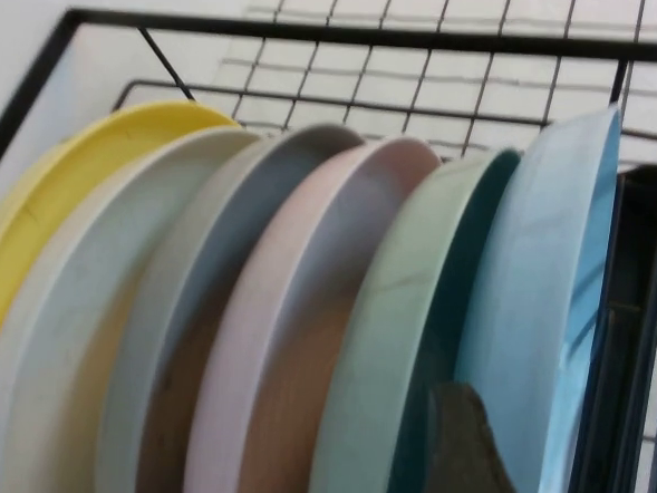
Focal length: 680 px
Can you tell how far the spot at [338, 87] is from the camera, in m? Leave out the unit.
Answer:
0.528
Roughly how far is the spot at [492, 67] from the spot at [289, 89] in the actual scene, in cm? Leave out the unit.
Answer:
15.6
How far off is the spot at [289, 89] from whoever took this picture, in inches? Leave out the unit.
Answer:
21.2
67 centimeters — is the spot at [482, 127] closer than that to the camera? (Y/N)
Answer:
Y.
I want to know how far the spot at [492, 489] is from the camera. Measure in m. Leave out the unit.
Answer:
0.079
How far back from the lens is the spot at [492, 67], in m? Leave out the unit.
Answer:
0.499
